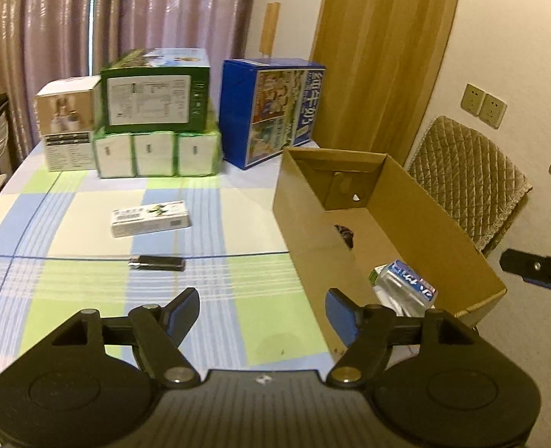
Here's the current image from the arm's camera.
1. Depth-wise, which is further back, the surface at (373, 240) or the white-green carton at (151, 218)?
surface at (373, 240)
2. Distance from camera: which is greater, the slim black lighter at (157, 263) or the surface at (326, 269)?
slim black lighter at (157, 263)
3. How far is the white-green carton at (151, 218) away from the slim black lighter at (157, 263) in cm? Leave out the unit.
7.5
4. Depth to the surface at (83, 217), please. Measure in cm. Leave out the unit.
41.0
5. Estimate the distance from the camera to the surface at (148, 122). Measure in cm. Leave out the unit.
46.1
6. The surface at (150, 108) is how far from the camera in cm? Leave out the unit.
44.5
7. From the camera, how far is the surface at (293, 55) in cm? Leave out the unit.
77.1
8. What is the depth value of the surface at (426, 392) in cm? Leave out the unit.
4.9
